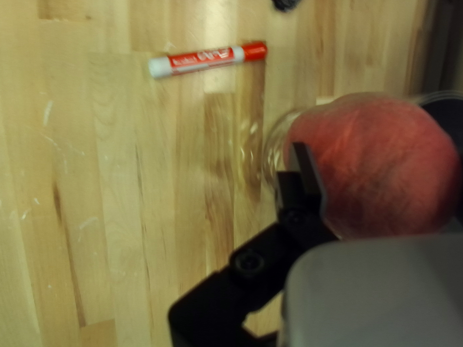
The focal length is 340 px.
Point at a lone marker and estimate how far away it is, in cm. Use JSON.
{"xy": [203, 59], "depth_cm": 32.2}
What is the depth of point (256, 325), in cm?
46.3
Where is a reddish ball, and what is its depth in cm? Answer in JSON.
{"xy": [386, 164], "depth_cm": 14.2}
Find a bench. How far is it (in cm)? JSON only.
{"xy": [29, 161], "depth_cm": 29.9}
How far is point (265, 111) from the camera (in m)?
0.383
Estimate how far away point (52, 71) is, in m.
0.289
